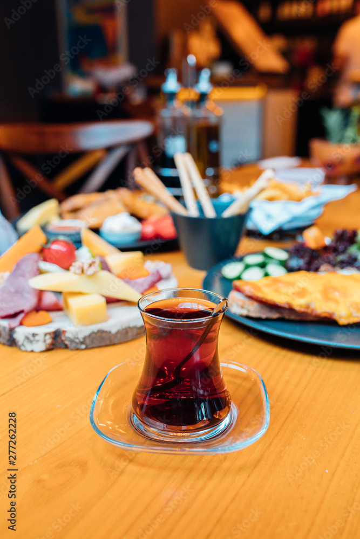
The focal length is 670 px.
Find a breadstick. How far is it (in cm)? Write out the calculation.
Location: (199, 186)
Edges: (186, 152), (211, 216)
Apparent size = sqrt((211 - 186)^2 + (216 - 152)^2) = 69 px
Real size ≈ 7.6 cm
Distance from the camera = focal length * real size / apparent size = 670 * 7.6 / 69 = 73.8 cm
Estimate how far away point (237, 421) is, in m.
0.44
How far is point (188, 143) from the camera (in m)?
0.96
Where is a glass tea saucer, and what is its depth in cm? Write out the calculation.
Location: (226, 442)
Edges: (90, 413), (268, 413)
Apparent size = 268 - 90 = 178 px
Real size ≈ 11.9 cm
Distance from the camera = focal length * real size / apparent size = 670 * 11.9 / 178 = 44.8 cm
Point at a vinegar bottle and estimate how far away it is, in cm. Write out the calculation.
Location: (206, 133)
Edges: (203, 69), (211, 196)
Apparent size = sqrt((211 - 203)^2 + (196 - 69)^2) = 127 px
Real size ≈ 18.4 cm
Distance from the camera = focal length * real size / apparent size = 670 * 18.4 / 127 = 97.1 cm
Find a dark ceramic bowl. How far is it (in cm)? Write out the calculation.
Location: (209, 237)
Edges: (180, 243), (243, 230)
Apparent size = sqrt((243 - 180)^2 + (243 - 230)^2) = 64 px
Real size ≈ 6.8 cm
Distance from the camera = focal length * real size / apparent size = 670 * 6.8 / 64 = 71.2 cm
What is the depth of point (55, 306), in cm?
56.3
